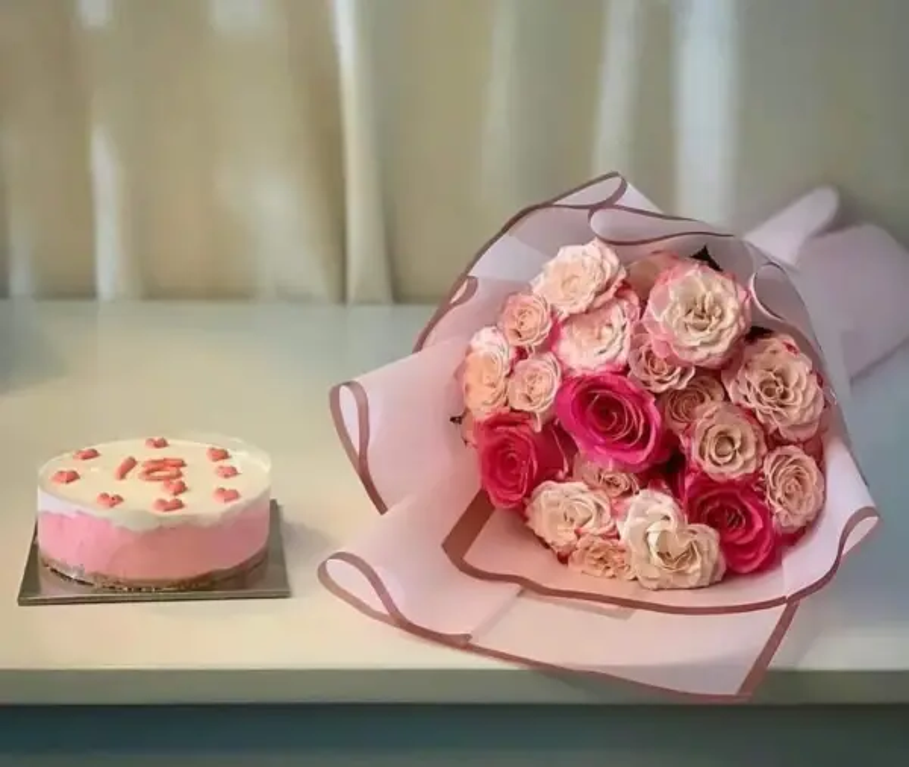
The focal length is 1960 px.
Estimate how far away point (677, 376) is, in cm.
118.0
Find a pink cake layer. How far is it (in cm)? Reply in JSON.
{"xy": [153, 544], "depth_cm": 115.3}
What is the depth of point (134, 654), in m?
1.091
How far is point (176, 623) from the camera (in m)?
1.130
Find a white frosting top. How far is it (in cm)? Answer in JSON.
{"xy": [156, 481], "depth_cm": 120.2}
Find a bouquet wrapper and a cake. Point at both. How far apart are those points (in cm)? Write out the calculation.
Bouquet wrapper: at (497, 557), depth: about 121.3 cm
Cake: at (153, 513), depth: about 114.8 cm
Gap in the image plane: about 20.5 cm
Depth gap = 121.3 - 114.8 = 6.5 cm
Total distance = sqrt(gap in the image plane^2 + depth gap^2) = sqrt(20.5^2 + 6.5^2) = 21.5 cm
